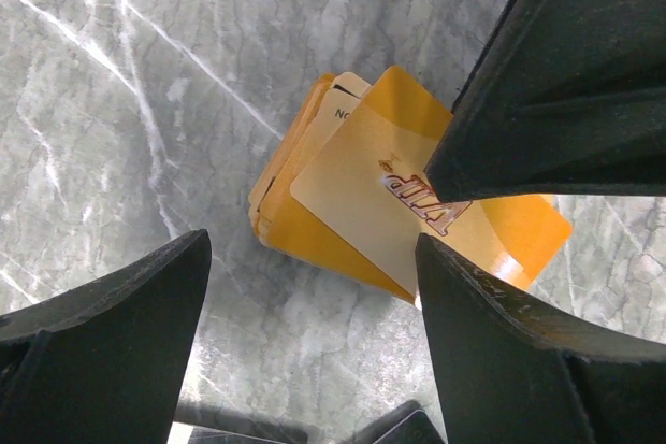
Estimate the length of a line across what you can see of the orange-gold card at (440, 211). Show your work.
Physical span ≈ 8.5 cm
Endpoints: (340, 127), (528, 285)
Span in pixels = √((528 - 340)² + (285 - 127)²) = 246 px
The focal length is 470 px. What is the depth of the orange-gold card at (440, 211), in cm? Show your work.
Distance = focal length · physical span / span in pixels = 470 · 8.5 / 246 = 16.2 cm
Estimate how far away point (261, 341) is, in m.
0.17
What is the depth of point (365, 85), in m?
0.15
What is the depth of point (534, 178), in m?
0.12
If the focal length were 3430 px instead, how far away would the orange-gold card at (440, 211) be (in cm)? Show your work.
Distance = focal length · physical span / span in pixels = 3430 · 8.5 / 246 = 118.5 cm
